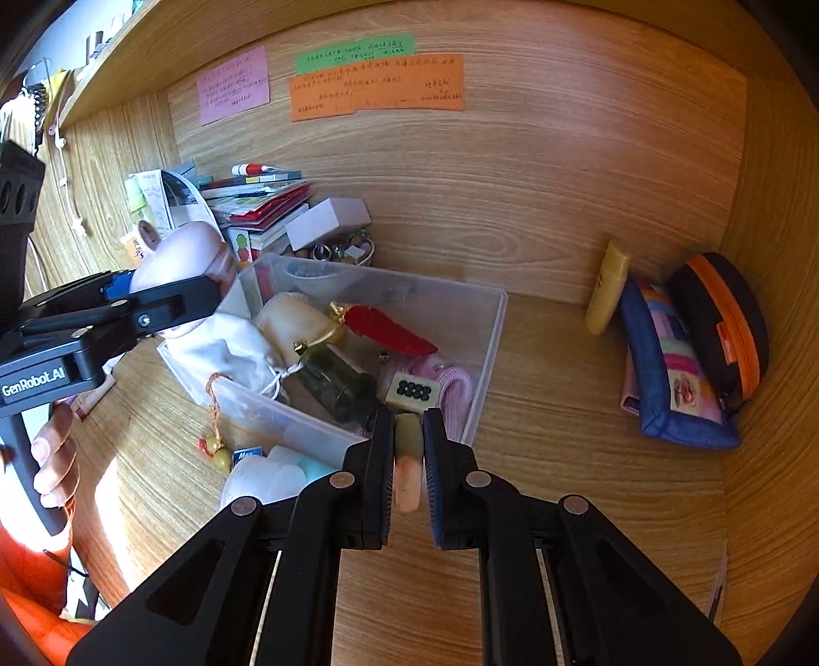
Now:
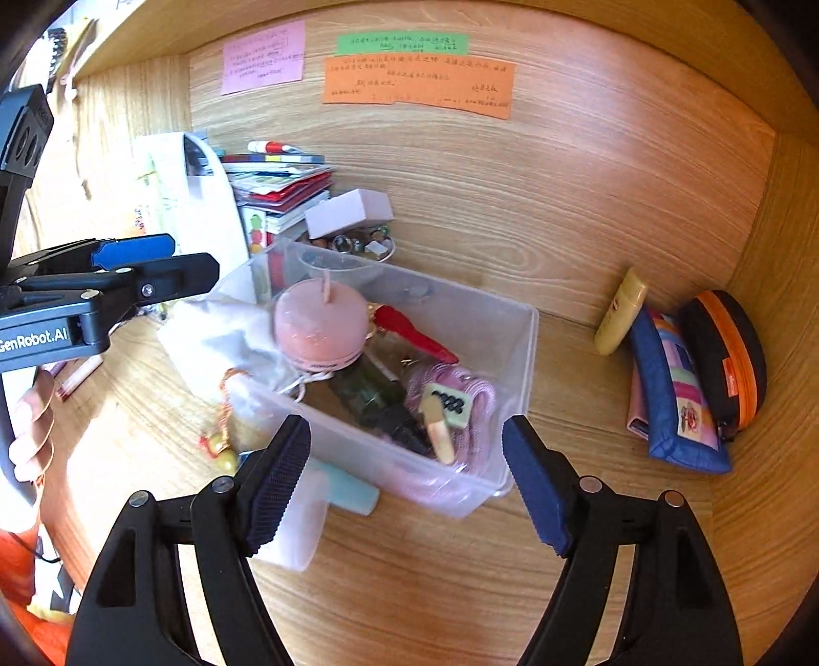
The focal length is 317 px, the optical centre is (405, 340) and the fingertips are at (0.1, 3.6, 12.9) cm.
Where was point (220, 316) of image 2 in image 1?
[206, 327]
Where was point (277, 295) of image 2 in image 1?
[265, 306]
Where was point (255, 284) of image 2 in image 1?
[247, 298]
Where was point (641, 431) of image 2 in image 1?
[633, 408]
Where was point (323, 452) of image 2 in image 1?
[304, 446]
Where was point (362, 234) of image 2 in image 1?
[344, 240]
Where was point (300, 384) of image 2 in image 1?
[276, 384]
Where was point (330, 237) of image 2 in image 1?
[310, 247]
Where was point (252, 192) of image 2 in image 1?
[233, 214]
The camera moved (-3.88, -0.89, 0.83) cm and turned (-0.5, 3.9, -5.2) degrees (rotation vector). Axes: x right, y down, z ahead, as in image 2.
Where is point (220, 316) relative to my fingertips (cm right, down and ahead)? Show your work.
Same point in image 1: (206, 327)
Lens distortion: too large to triangulate
Estimated depth ≈ 17.7 cm
Right of the camera ≈ -11.8 cm
Down from the camera ≈ -1.5 cm
From the fingertips = (right, down, depth) − fingertips = (-11.8, -1.5, 17.7) − (0.1, 3.6, 12.9) = (-11.9, -5.1, 4.8) cm
Would the fingertips close on that exact spot? no
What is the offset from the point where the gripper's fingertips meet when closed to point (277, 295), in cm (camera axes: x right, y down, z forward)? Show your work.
Same point in image 1: (265, 306)
Lens distortion: too large to triangulate
Estimated depth ≈ 31.6 cm
Right of the camera ≈ -13.6 cm
Down from the camera ≈ -4.8 cm
From the fingertips = (right, down, depth) − fingertips = (-13.6, -4.8, 31.6) − (0.1, 3.6, 12.9) = (-13.7, -8.4, 18.7) cm
Would the fingertips close on that exact spot? no
